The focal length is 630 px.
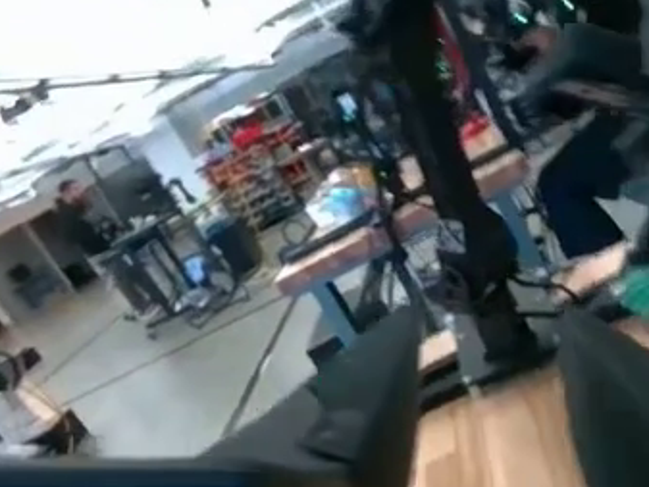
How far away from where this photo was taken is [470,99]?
6.259ft

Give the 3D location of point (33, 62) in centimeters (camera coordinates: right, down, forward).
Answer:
(-221.4, -141.8, 534.6)

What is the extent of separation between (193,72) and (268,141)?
2.689 feet

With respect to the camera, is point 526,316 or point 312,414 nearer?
point 312,414

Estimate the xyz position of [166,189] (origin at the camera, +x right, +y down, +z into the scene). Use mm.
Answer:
(-1307, -466, 5700)

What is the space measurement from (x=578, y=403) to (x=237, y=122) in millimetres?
5598

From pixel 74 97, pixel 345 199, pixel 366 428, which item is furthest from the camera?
pixel 74 97

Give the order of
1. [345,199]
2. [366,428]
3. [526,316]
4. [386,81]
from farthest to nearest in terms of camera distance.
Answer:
[345,199] > [526,316] > [386,81] > [366,428]

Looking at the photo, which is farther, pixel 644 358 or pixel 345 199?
pixel 345 199

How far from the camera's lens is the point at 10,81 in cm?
535.0

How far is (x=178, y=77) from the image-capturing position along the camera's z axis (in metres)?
5.47

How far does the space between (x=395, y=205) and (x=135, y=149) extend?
4.22 meters

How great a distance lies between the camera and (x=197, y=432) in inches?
136.03

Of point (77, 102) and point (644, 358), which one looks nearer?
point (644, 358)

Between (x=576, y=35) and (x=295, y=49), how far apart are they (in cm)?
531.9

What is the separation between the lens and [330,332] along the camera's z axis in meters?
2.22

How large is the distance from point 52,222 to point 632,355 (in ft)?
20.05

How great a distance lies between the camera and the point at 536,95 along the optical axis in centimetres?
31.3

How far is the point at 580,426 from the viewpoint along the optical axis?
0.09m

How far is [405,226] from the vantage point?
1.77m

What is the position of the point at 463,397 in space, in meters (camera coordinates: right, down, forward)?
(0.159, 0.176, 0.697)

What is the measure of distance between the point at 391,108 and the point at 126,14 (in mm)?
5143

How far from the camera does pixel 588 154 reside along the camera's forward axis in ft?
6.15
